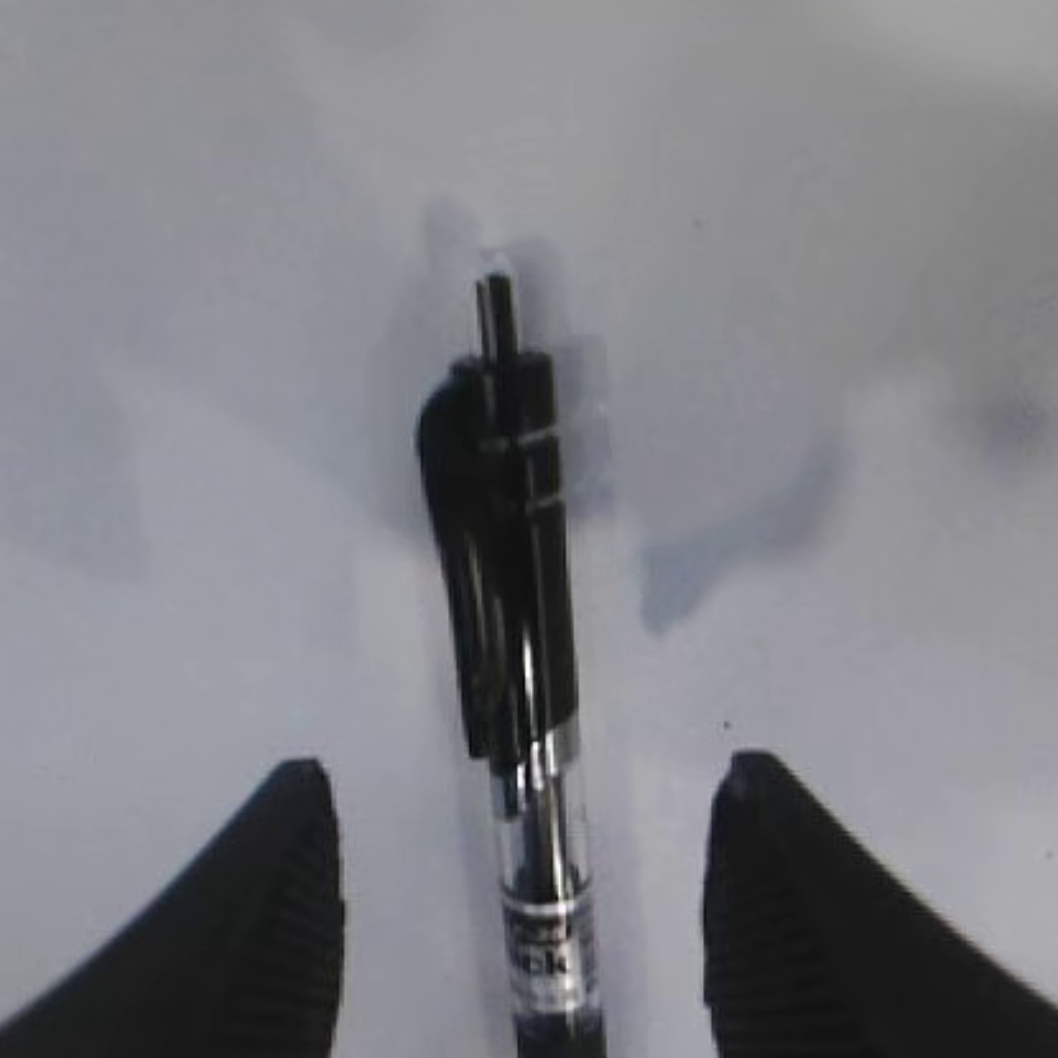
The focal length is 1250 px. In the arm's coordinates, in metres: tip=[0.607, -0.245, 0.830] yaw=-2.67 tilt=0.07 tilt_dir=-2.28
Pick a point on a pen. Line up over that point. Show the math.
Pen: at (521, 732)
Spot straight below the gripper: (499, 669)
Offset right in the picture ≈ 0.003 m
Offset up in the picture ≈ -0.008 m
Picture right, in the arm's axes = (cos(yaw), sin(yaw)) = (cos(-2.67), sin(-2.67)) = (-0.891, -0.454)
Picture up, in the arm's axes = (-sin(yaw), cos(yaw)) = (0.454, -0.891)
Move = offset right × picture right + offset up × picture up = 0.003 × (-0.891, -0.454) + (-0.008) × (0.454, -0.891) = (-0.006, 0.006) m
Goal = tip + move = (0.607, -0.245) + (-0.006, 0.006) = (0.601, -0.239) m
Distance to move = √((-0.006)² + 0.006²) = 0.008 m
Lined up already (within 0.02 m)? 0.008 < 0.02, so yes
